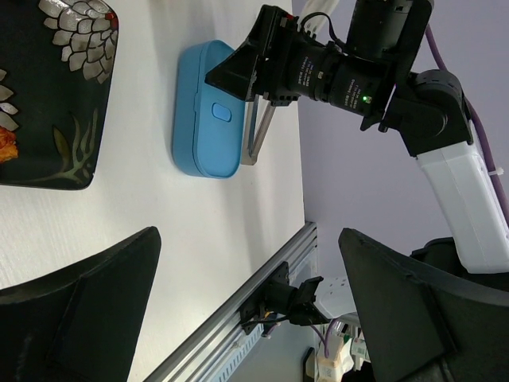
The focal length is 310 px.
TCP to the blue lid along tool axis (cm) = 28.9
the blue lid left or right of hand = left
